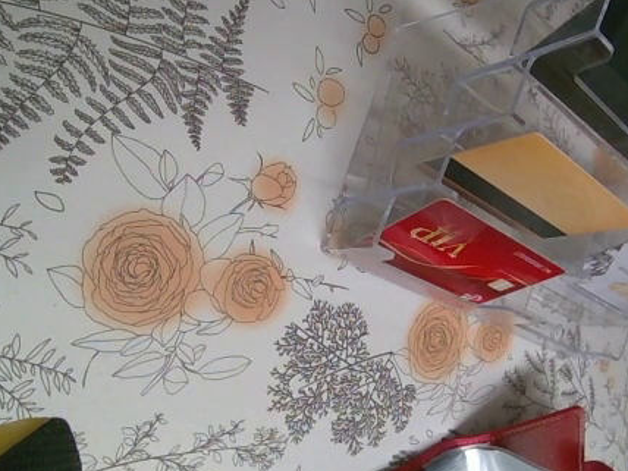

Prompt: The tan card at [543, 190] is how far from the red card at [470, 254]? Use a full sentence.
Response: The Euclidean distance from the red card at [470, 254] to the tan card at [543, 190] measures 3.9 cm.

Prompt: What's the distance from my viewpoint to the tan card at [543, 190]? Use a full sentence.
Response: The camera is separated from the tan card at [543, 190] by 21.4 cm.

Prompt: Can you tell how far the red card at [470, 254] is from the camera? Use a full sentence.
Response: Relative to the camera, the red card at [470, 254] sits at a depth of 23.1 cm.

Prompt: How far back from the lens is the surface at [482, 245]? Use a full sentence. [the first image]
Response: The surface at [482, 245] lies at roughly 22.6 cm from the camera.

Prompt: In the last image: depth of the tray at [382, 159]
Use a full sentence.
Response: The tray at [382, 159] lies at roughly 23.1 cm from the camera.

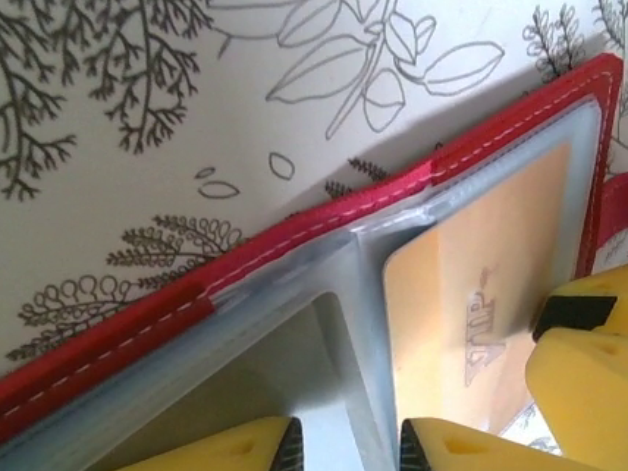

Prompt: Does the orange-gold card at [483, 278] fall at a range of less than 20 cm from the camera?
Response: yes

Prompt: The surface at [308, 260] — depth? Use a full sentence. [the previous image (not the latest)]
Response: The surface at [308, 260] has a depth from the camera of 23.0 cm.

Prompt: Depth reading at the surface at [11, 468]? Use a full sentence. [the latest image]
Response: The surface at [11, 468] appears at a camera distance of 7.4 cm.

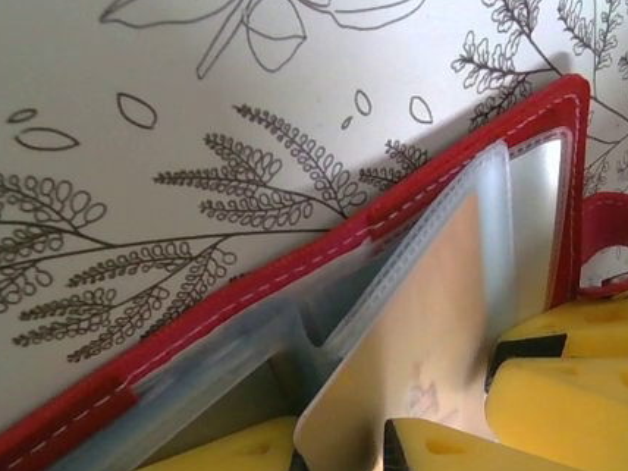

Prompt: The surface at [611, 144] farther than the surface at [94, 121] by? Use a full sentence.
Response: The surface at [611, 144] sits deeper in the scene than the surface at [94, 121], by 7.4 cm.

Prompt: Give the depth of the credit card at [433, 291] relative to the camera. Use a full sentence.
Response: The range from the camera to the credit card at [433, 291] is 10.2 cm.

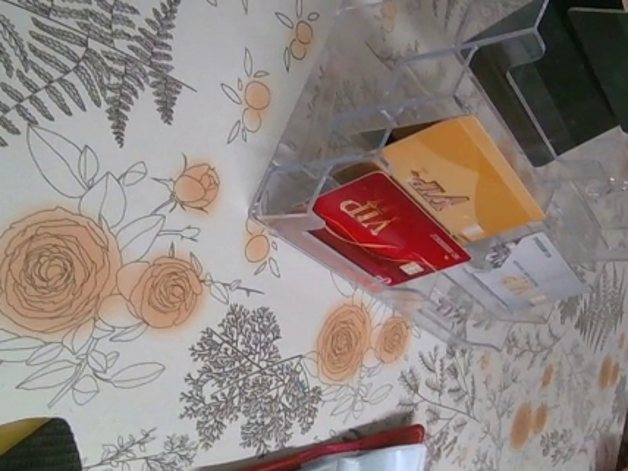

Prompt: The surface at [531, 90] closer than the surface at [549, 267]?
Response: yes

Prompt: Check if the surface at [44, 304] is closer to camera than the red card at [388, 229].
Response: yes

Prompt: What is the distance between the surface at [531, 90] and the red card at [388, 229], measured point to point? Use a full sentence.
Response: The Euclidean distance from the surface at [531, 90] to the red card at [388, 229] measures 7.9 cm.

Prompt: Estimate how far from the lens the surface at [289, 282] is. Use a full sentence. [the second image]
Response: From the lens, the surface at [289, 282] is about 8.9 cm away.

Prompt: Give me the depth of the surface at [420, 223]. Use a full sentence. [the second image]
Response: In camera coordinates, the surface at [420, 223] has a depth of 9.9 cm.

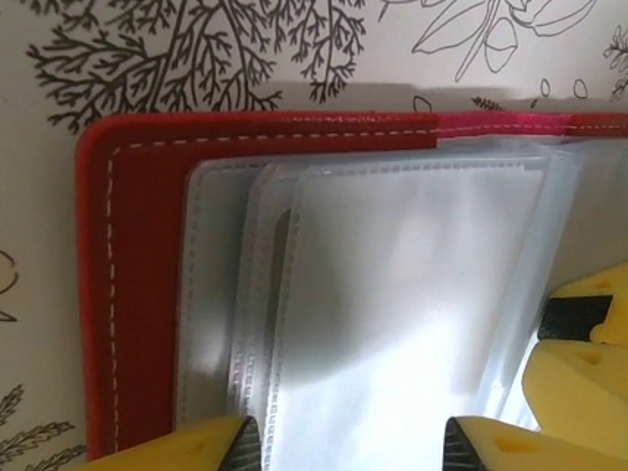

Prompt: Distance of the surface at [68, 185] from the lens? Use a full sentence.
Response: In this image, the depth of the surface at [68, 185] is roughly 7.4 cm.

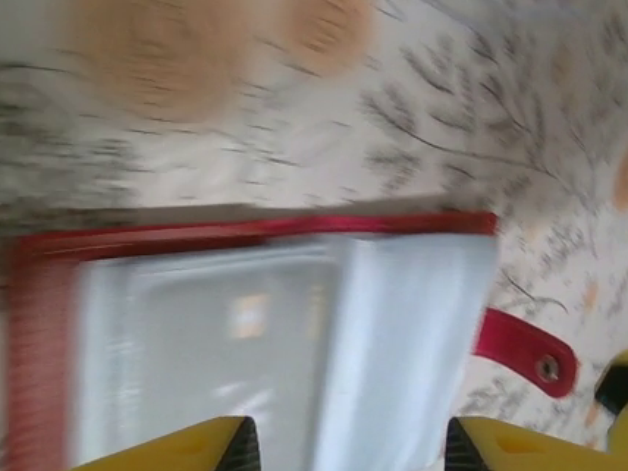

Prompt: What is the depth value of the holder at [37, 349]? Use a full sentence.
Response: The estimated depth of the holder at [37, 349] from the camera is 12.0 cm.

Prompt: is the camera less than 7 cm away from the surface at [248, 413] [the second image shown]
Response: no

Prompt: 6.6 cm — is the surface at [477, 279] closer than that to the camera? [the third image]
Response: no

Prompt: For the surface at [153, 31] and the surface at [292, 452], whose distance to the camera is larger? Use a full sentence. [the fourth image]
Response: Of the surface at [153, 31] and the surface at [292, 452], the more distant from the viewpoint is the surface at [292, 452].

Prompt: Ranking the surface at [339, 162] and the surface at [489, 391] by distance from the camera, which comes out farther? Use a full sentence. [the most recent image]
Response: Comparing how far the surface at [339, 162] and the surface at [489, 391] are from the camera, the farther is the surface at [489, 391].

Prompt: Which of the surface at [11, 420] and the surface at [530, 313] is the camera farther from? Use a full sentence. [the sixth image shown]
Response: Of the two, the surface at [11, 420] and the surface at [530, 313], the farther is the surface at [530, 313].

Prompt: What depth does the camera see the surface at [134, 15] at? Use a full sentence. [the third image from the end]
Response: The camera is separated from the surface at [134, 15] by 18.7 cm.

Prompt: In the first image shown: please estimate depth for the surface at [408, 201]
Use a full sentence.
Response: The image puts the surface at [408, 201] at a depth of 20.9 cm.

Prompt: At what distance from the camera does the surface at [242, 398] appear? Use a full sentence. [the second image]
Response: The camera sees the surface at [242, 398] at a depth of 9.1 cm.

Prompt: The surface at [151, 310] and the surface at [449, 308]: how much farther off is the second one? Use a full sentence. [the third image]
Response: Measured from the camera, the surface at [449, 308] sits behind the surface at [151, 310] by 2.9 cm.

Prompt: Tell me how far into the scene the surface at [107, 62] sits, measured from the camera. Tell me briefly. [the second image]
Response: The camera depth at the surface at [107, 62] is 6.5 cm.

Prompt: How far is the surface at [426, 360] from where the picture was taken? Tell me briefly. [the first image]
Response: The surface at [426, 360] sits 27.1 cm from the camera.

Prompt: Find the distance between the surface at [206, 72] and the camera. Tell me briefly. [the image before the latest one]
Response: The surface at [206, 72] is at a depth of 7.7 cm.

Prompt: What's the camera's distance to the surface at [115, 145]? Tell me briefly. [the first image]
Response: The surface at [115, 145] sits 18.5 cm from the camera.

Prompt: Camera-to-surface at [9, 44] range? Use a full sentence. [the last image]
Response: As far as I can tell, the surface at [9, 44] is 10.1 cm from the camera.

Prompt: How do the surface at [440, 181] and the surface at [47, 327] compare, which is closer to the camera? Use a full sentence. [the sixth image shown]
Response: From the camera's viewpoint, the closer of the surface at [440, 181] and the surface at [47, 327] is the surface at [47, 327].

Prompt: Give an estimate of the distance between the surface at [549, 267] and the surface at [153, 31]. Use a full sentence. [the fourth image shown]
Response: The segment joining the surface at [549, 267] and the surface at [153, 31] has a length of 21.8 cm.

